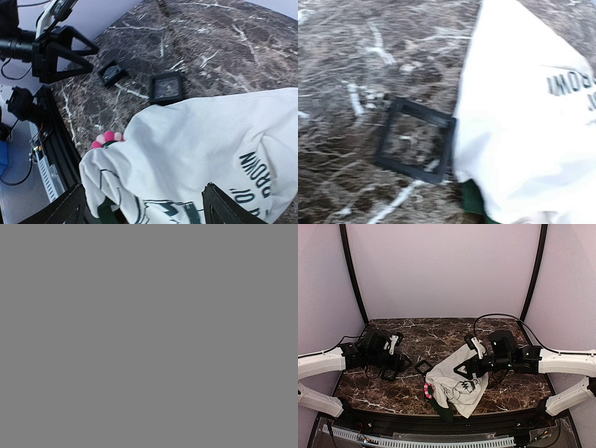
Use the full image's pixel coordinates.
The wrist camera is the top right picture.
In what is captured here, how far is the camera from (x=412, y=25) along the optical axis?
0.308 m

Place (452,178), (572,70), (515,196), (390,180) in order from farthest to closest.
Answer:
(572,70) → (452,178) → (390,180) → (515,196)

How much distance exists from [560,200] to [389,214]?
0.504 feet

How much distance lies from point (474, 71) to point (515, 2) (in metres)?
0.163

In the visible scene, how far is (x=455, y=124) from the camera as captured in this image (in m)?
0.253

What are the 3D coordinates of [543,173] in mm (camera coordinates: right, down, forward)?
(91, 56, 215)

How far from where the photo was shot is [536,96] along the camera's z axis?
306mm

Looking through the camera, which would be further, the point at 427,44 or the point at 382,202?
the point at 427,44

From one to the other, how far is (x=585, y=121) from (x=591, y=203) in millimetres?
132

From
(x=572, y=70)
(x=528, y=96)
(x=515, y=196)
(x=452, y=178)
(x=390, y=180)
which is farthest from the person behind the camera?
(x=572, y=70)

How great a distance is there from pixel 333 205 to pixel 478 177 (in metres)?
0.135

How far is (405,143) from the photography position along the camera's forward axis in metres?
0.244

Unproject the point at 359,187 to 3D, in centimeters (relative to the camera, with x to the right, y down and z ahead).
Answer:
(-8.0, 7.0, 21.2)

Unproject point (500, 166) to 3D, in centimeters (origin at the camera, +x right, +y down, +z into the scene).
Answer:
(5.0, 4.8, 21.8)

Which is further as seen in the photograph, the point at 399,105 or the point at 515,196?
the point at 399,105

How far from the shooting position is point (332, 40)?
261mm

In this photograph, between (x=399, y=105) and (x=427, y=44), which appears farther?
(x=427, y=44)

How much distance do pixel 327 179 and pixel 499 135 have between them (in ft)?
0.566

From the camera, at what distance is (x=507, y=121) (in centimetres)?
27.3

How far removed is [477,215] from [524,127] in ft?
0.358

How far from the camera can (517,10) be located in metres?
0.363

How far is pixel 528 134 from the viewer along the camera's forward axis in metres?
0.261

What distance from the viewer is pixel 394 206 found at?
21.6 cm
